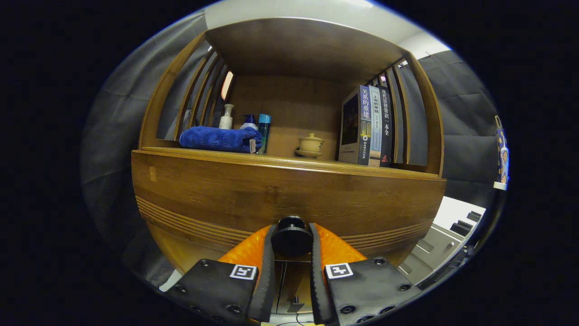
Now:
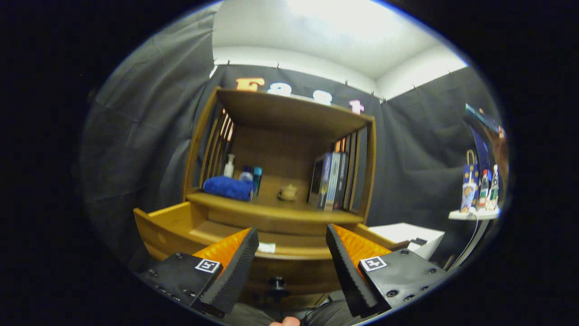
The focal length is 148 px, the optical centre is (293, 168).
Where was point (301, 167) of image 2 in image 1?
[324, 115]
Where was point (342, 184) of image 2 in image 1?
[388, 128]
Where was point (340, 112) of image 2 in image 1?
[368, 35]
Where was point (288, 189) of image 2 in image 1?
[309, 139]
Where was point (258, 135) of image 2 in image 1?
[263, 80]
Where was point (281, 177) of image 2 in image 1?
[297, 128]
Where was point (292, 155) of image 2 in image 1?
[310, 100]
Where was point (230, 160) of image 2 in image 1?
[227, 111]
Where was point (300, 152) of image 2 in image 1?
[321, 96]
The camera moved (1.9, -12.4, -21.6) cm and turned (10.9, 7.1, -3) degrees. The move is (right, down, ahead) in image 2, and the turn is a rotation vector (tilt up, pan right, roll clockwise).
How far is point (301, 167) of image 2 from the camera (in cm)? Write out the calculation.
Match in image 1: (324, 115)
Lens distortion: too large to triangulate
Depth by eye ~ 82.1 cm
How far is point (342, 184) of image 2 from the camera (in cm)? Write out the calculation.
Match in image 1: (388, 128)
Lens distortion: too large to triangulate
Depth by eye ~ 60.7 cm
